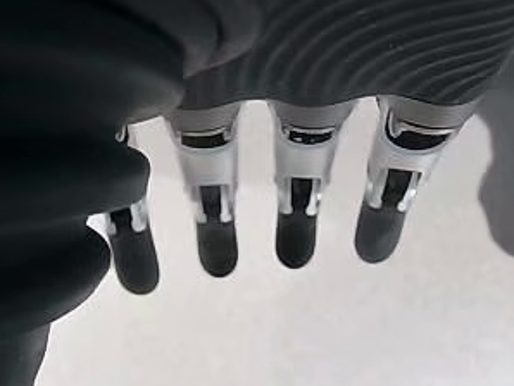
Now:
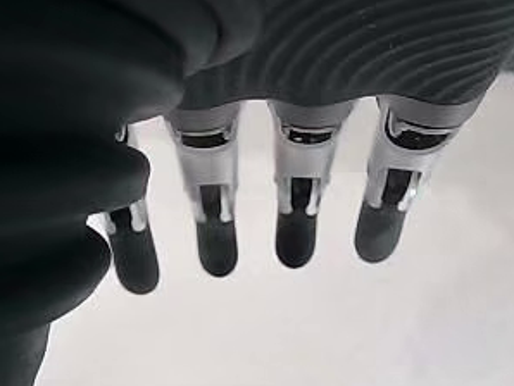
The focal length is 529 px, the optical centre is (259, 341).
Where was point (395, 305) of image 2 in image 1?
[254, 319]
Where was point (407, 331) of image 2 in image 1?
[269, 345]
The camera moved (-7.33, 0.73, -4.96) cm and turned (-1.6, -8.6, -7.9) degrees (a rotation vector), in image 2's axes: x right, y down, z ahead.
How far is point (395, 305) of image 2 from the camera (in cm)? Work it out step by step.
Match in image 1: (254, 319)
Lens distortion: small
With the camera's turn undone = (254, 319) rotated by (1.6, 8.6, 7.9) degrees = (338, 309)
Parallax in x = 338 − 395 = -57 px
Pixels from centre = 338 − 259 = 79 px
Depth = (focal length × move right − pixels from centre × move ahead) / parallax = (529 × (-7.33) − 79 × (-4.96)) / (-57) = (-3877.57 − (-391.84)) / (-57) = -3485.73 / (-57) = 61.2 cm
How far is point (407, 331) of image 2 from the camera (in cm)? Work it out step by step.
Match in image 1: (269, 345)
Lens distortion: small
With the camera's turn undone = (269, 345) rotated by (1.6, 8.6, 7.9) degrees = (349, 337)
Parallax in x = 349 − 407 = -58 px
Pixels from centre = 349 − 259 = 90 px
Depth = (focal length × move right − pixels from centre × move ahead) / parallax = (529 × (-7.33) − 90 × (-4.96)) / (-58) = (-3877.57 − (-446.4)) / (-58) = -3431.17 / (-58) = 59.2 cm
